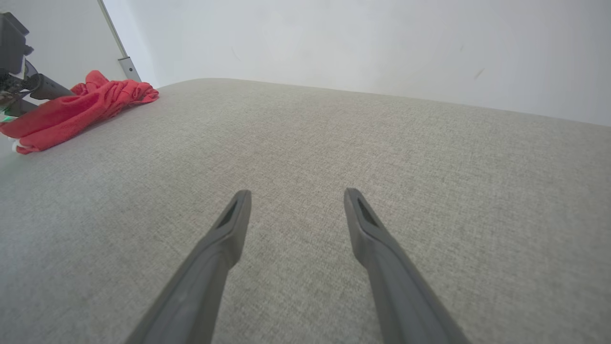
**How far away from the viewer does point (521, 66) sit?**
0.318 meters

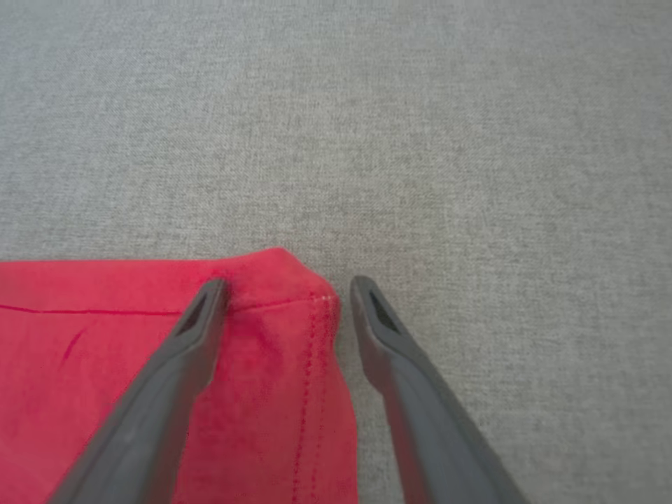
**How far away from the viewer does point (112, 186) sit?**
0.126 meters

